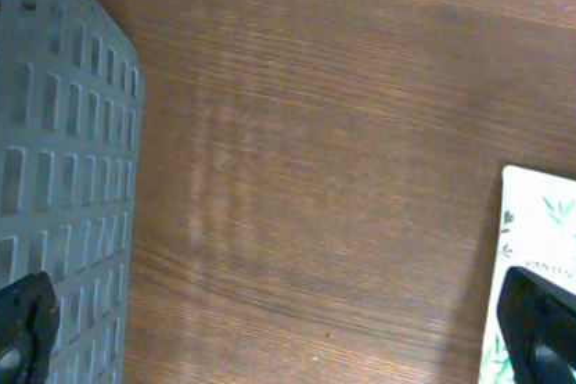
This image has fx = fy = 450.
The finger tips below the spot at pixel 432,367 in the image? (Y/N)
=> N
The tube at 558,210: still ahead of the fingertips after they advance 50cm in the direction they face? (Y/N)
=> N
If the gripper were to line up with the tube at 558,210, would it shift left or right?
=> right
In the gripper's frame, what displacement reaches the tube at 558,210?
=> 20.6cm to the right, then 12.3cm down, then 20.3cm forward
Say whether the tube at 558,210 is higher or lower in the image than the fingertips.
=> higher
